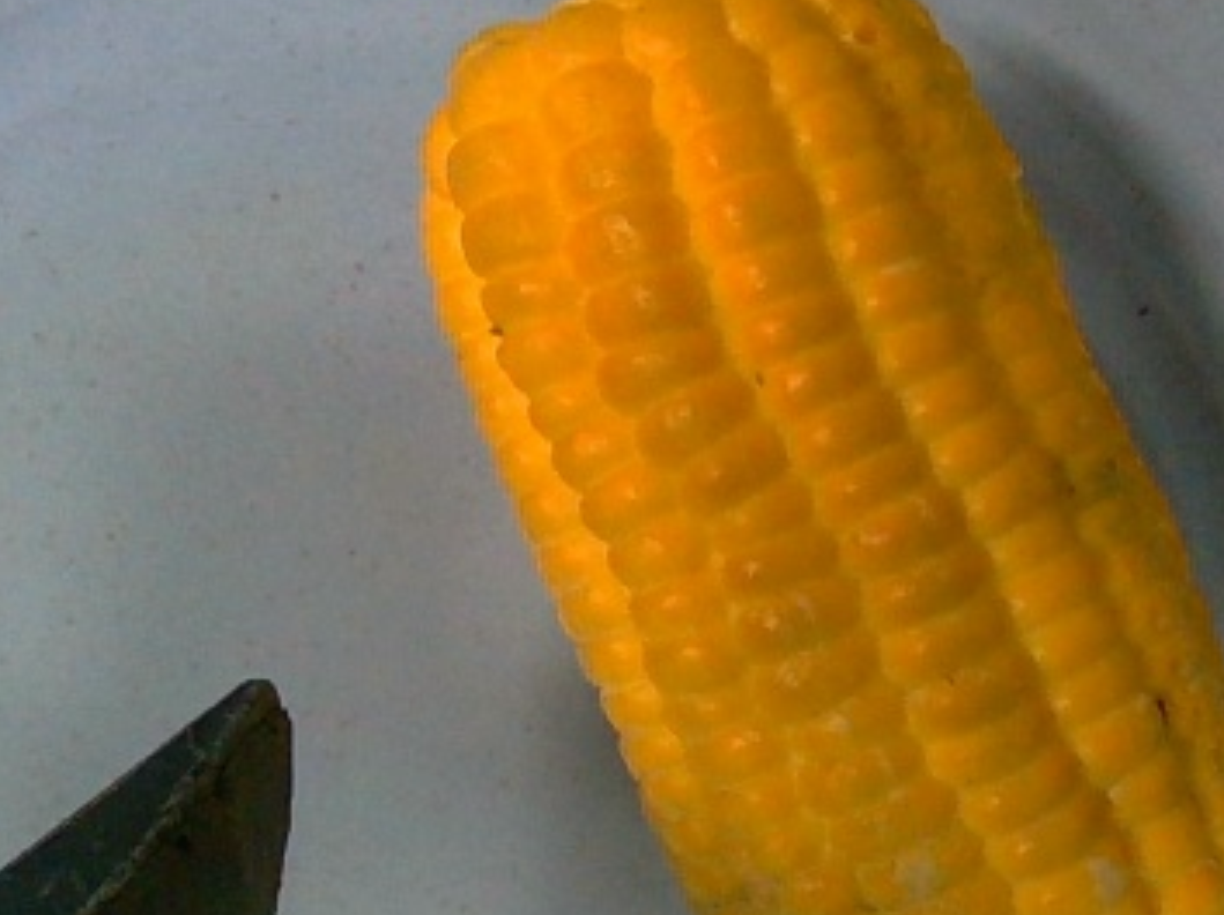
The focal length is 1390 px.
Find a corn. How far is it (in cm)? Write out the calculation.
Location: (854, 535)
Endpoints: (633, 765), (1173, 529)
Span in the image = √((1173 − 633)² + (765 − 529)²) = 589 px
Real span ≈ 4.4 cm
Distance = focal length × real span ÷ span in the image = 1390 × 4.4 ÷ 589 = 10.4 cm
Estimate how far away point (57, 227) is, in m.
0.128
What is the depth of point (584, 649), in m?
0.106
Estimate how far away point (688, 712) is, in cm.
9.8
